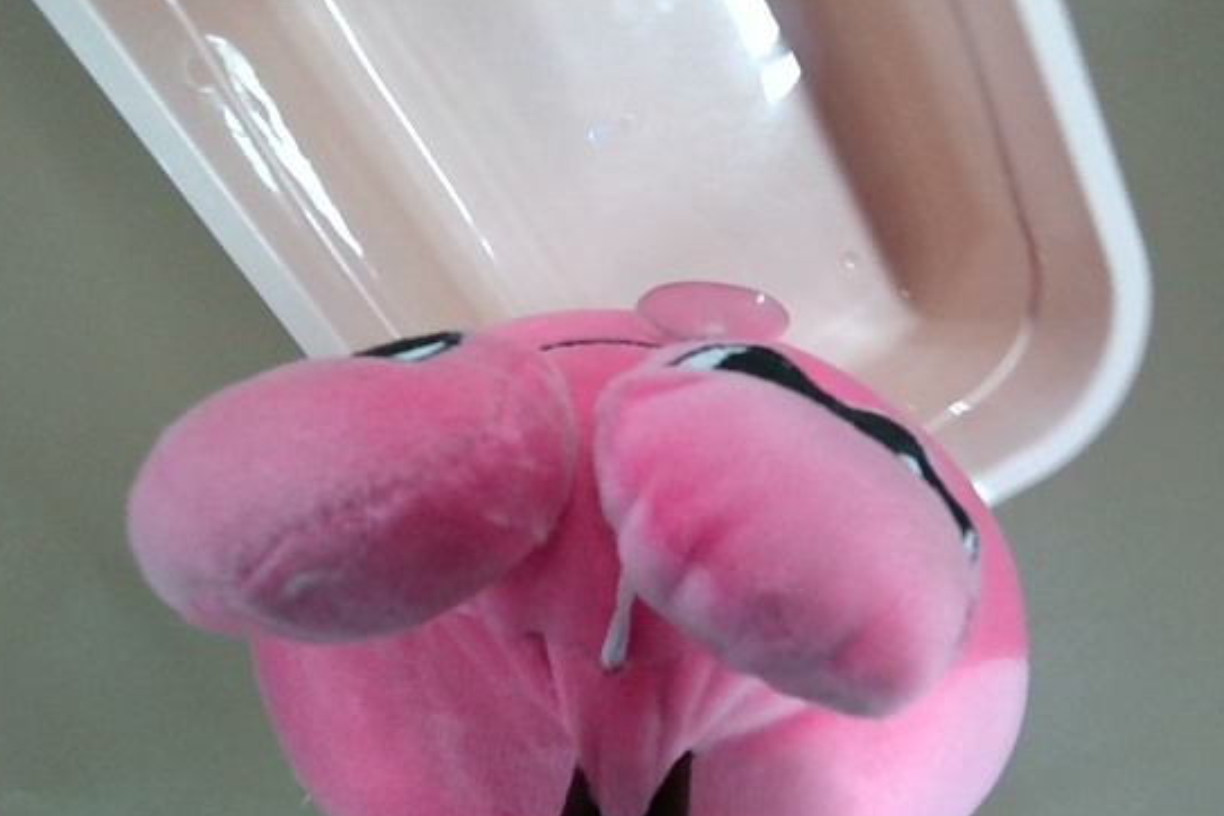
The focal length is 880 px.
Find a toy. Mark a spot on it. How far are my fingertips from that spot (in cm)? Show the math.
Where the fingertips would meet: pixel (640, 801), depth ≈ 16.4 cm
Toy: pixel (519, 553), depth ≈ 14.2 cm
Ahead = object depth - fingertip depth = 14.2 - 16.4 = -2.2 cm
Right of the fingertips ≈ -1.8 cm
Down from the fingertips ≈ -4.8 cm
Straight-line distance = √(ahead² + right² + down²) = √((-2.2)² + (-1.8)² + (-4.8)²) = 5.6 cm
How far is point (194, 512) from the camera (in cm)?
12.2
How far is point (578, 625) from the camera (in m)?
0.14
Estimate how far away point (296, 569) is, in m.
0.12
